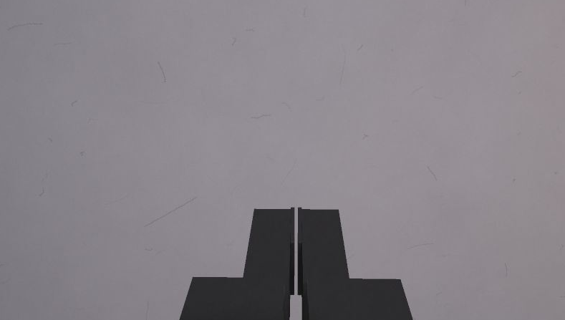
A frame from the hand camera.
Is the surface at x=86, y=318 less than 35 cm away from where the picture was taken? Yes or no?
yes

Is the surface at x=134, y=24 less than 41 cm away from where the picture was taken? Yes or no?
yes

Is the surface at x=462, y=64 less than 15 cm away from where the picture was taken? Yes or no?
no

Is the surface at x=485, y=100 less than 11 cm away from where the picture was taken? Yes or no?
no

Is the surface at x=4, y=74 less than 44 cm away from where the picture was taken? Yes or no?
yes

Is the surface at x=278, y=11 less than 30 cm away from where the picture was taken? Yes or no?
yes

